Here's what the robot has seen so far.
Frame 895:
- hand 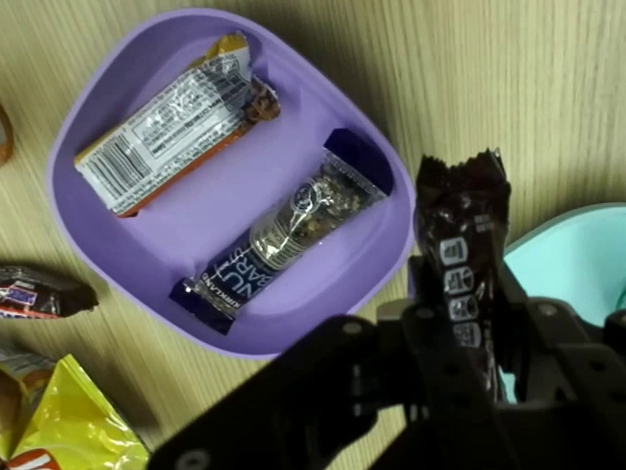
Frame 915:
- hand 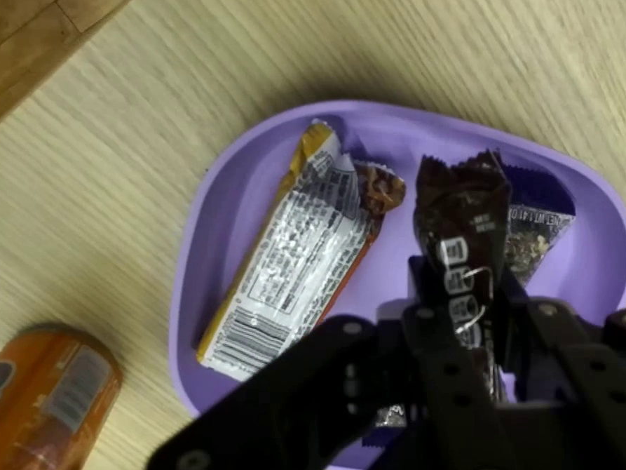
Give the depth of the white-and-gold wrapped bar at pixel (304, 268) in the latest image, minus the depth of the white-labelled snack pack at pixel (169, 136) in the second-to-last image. -7.1cm
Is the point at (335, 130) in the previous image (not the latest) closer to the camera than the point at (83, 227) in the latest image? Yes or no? No
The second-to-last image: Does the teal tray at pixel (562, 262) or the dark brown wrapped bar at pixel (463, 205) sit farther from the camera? The teal tray
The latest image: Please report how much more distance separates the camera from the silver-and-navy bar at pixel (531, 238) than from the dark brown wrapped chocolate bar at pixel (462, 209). 5.9cm
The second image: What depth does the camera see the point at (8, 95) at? 96.3cm
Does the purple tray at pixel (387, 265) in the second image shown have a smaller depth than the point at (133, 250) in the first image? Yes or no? Yes
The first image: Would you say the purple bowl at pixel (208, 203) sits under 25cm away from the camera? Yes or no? No
